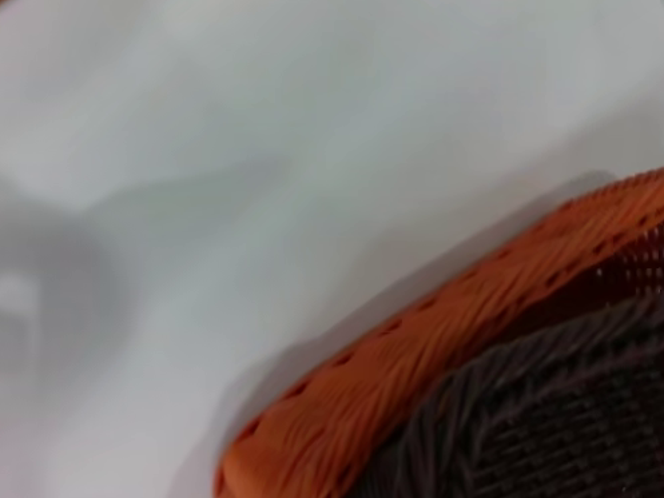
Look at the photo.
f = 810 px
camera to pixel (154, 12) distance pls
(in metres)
About 0.269 metres

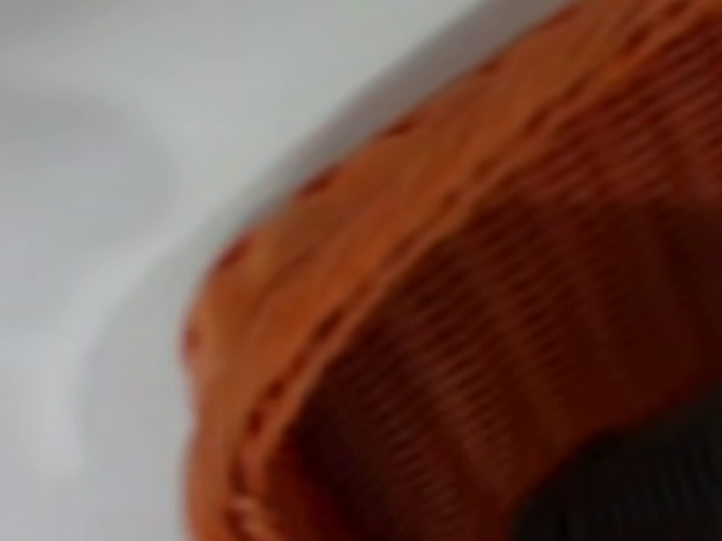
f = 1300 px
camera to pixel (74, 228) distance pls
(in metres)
About 0.287 metres

